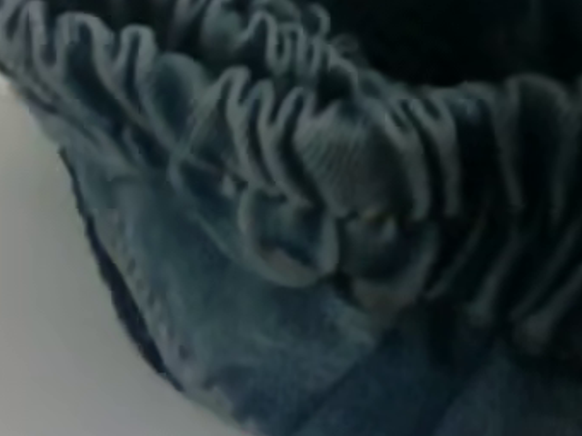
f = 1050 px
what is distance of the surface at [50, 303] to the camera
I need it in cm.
27.8 centimeters, roughly.

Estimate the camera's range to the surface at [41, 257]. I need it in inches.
I'd say 11.0 inches.

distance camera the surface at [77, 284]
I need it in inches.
It's about 11.1 inches away.

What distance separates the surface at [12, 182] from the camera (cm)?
It's 28.1 centimeters away.

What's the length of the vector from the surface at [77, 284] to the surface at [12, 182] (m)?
Looks like 0.032 meters.

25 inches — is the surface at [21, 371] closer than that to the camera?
yes

